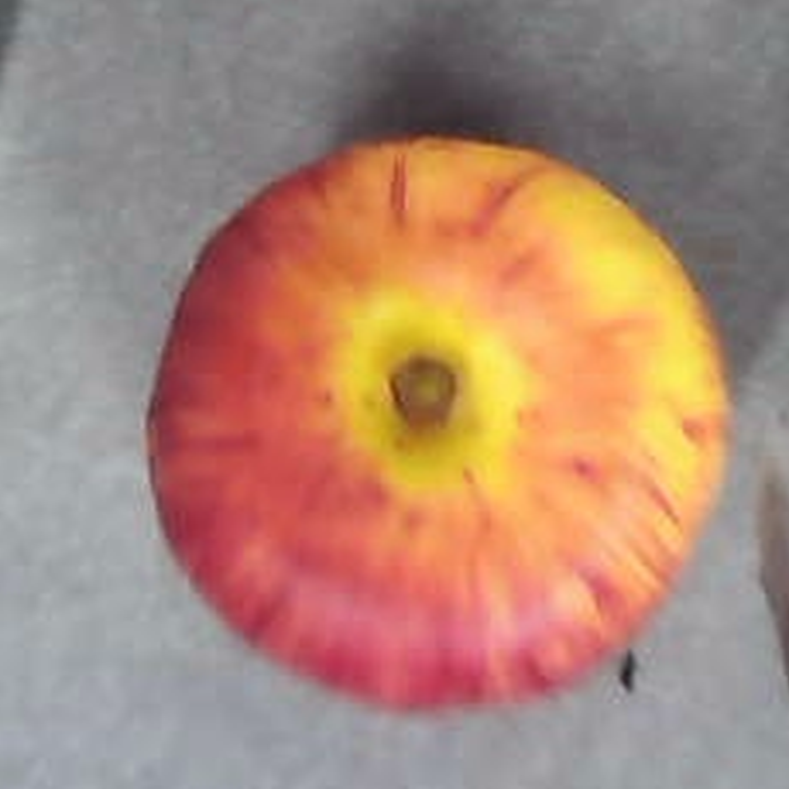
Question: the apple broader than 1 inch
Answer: yes

